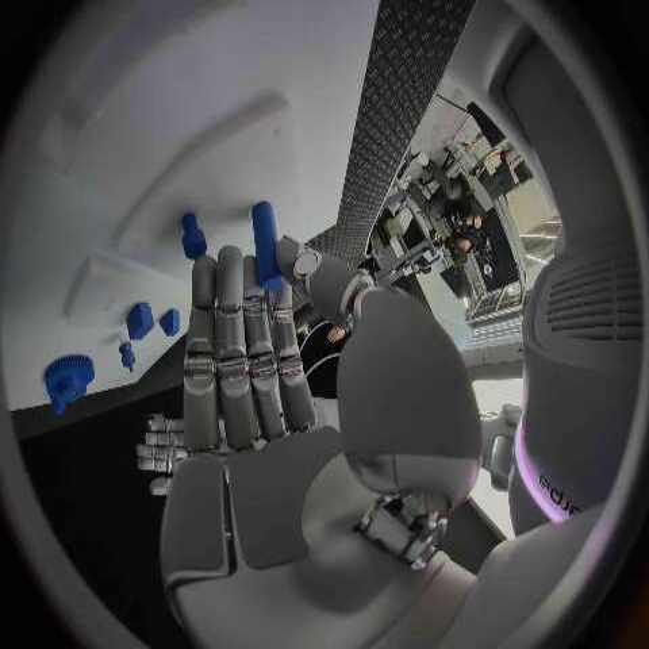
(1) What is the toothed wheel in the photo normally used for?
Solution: It is normally used to pass turning motion from one part of a machine to another.
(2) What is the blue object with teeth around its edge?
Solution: A blue gear
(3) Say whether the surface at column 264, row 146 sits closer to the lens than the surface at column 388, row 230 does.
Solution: yes
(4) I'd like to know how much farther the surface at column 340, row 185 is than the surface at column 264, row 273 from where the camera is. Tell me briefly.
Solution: The gap is 5.4 cm.
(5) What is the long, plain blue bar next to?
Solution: The long blue bar is next to the robot hand's fingertips and thumb.
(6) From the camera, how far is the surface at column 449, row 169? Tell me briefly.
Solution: I'd say 158.4 cm.
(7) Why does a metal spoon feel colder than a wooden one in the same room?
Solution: Metal conducts heat away from your hand faster than wood does.
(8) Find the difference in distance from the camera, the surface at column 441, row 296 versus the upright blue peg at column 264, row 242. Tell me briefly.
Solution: Looks like 270.7 cm.
